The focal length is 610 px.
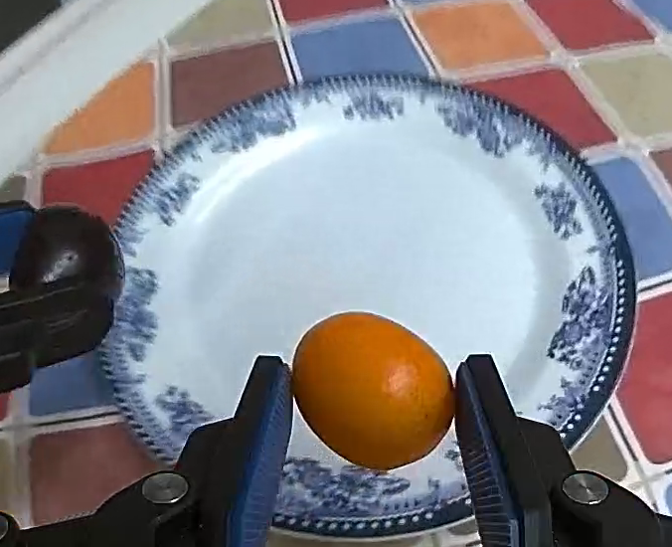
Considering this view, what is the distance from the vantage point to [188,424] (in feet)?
0.691

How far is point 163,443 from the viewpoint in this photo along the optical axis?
205 millimetres

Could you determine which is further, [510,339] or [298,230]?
[298,230]

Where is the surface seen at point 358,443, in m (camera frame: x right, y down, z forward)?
(0.004, 0.034, 0.119)

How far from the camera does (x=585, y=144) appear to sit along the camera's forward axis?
27.9 centimetres

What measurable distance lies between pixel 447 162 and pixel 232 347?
0.415 feet

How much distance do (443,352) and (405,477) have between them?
0.171ft

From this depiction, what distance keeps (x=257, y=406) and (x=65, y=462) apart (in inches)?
6.02

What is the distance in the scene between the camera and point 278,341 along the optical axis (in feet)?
0.771

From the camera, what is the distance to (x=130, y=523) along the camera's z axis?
7.5 centimetres

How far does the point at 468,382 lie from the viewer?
0.374 ft

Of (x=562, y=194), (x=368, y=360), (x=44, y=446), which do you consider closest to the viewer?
(x=368, y=360)

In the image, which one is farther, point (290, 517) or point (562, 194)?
point (562, 194)

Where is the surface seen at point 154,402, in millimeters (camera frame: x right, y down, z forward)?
(-66, 48, 215)

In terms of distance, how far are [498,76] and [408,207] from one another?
10.9 cm

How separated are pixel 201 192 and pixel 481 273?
0.129m

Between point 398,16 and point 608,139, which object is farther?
point 398,16

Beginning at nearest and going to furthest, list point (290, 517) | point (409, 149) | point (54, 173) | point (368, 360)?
point (368, 360) < point (290, 517) < point (409, 149) < point (54, 173)

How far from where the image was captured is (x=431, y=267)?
24.6 cm

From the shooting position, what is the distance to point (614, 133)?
0.281m

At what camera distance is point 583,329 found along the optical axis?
0.702 ft

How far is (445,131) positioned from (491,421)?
203 millimetres

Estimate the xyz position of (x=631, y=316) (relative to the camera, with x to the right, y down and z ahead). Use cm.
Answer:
(10.9, 1.8, 20.9)
